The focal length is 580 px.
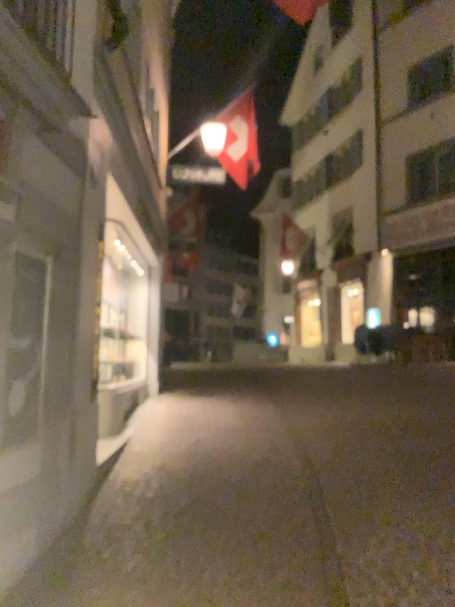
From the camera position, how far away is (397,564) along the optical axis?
11.2 feet

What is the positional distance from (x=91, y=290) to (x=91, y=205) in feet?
2.05

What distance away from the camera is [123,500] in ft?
14.3

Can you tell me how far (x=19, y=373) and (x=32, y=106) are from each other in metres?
1.38

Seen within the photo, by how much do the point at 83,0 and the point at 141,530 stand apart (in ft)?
11.4

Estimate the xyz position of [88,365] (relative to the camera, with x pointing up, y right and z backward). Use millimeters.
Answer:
(-450, -1017, -4262)

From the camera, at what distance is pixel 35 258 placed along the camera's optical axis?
3.23m

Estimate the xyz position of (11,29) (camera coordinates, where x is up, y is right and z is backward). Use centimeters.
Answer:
(118, -93, -247)

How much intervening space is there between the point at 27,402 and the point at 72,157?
5.25 ft

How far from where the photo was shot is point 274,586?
10.5ft

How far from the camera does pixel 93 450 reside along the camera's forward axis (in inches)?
176

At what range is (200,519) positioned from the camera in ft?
13.2

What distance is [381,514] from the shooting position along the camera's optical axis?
165 inches

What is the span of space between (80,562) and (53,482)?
19.9 inches

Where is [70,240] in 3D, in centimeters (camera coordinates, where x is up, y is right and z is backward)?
(42, -103, -379)

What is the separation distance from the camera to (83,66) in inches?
148

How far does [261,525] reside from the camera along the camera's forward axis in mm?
3995

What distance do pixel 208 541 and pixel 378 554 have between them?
41.5 inches
